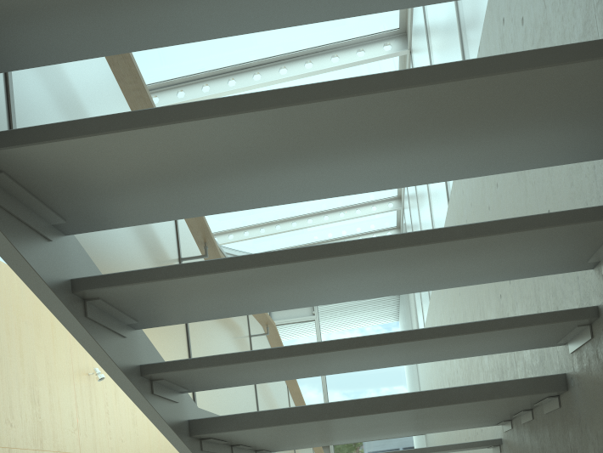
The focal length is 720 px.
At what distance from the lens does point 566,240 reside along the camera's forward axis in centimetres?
201

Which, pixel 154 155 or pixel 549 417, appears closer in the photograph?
pixel 154 155

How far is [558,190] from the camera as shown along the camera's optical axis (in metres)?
2.72

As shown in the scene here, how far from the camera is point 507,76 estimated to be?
1.53 m

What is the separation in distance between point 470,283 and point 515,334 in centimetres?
26

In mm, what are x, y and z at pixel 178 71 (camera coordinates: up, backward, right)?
(1621, -8935, -1347)

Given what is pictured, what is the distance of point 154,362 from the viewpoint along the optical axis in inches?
102

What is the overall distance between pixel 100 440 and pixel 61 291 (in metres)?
8.57

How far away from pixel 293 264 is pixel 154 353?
88 centimetres

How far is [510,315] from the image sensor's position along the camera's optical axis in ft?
12.5

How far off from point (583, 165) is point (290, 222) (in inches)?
456

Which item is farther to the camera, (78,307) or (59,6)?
(78,307)

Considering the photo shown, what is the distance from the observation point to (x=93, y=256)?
229cm

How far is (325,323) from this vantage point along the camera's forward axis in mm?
14960

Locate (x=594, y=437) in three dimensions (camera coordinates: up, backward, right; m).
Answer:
(-0.70, -2.37, 1.02)

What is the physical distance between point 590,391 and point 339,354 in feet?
2.91

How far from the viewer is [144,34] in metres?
1.58

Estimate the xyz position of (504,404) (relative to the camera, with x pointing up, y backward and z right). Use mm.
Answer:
(-740, -2995, 870)

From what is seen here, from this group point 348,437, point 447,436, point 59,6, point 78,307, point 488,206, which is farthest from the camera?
point 447,436

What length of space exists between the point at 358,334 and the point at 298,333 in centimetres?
125

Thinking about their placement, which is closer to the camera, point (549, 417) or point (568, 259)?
point (568, 259)

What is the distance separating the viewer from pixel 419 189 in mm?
9685

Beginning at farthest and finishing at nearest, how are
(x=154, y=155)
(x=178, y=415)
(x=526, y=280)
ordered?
1. (x=526, y=280)
2. (x=178, y=415)
3. (x=154, y=155)
